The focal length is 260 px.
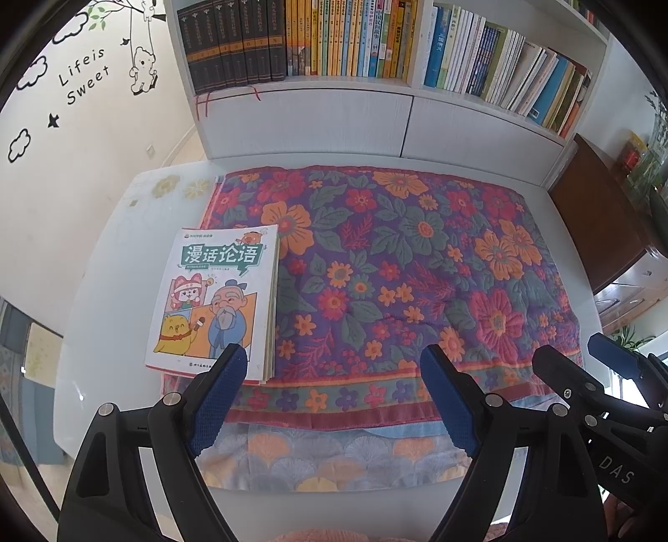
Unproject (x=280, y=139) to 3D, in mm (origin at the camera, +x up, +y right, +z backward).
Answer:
(333, -121, -544)

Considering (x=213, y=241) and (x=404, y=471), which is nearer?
(x=404, y=471)

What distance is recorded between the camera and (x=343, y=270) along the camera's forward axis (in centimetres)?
40.0

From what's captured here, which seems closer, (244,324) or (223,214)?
(244,324)

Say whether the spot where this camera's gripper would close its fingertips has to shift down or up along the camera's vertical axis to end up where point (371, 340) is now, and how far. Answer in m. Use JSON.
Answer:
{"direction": "down", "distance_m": 0.053}

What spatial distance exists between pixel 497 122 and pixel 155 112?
2288 millimetres

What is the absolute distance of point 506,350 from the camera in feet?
1.10

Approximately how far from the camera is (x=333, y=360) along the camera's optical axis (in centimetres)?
33.3

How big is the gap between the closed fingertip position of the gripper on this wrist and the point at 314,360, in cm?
21.6

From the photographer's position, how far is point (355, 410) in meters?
0.29

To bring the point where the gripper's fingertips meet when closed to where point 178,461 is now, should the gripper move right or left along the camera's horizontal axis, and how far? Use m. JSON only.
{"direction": "left", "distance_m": 0.041}

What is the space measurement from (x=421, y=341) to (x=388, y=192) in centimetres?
30.4

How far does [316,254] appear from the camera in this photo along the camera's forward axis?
1.356 ft

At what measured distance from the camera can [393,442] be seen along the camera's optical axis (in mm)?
282

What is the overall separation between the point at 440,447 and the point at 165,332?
0.40m

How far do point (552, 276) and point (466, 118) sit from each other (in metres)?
0.41

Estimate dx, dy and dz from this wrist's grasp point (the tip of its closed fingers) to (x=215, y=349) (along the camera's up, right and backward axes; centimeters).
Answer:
(-5.0, -13.7, -14.5)

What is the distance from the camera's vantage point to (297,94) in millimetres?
440

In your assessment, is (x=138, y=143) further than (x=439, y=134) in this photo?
Yes

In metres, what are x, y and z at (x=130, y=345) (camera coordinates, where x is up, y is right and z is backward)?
(-0.119, -0.354, -0.337)

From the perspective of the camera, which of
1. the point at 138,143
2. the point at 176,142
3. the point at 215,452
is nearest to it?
the point at 215,452

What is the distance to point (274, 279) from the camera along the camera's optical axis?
33.1cm

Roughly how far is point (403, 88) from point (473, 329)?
492mm

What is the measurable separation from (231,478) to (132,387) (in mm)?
222

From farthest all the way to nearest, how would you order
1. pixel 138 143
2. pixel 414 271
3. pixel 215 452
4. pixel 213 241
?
1. pixel 138 143
2. pixel 414 271
3. pixel 213 241
4. pixel 215 452

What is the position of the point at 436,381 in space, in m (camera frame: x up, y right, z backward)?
(-0.044, 0.044, -0.095)

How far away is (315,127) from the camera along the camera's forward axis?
0.52 metres
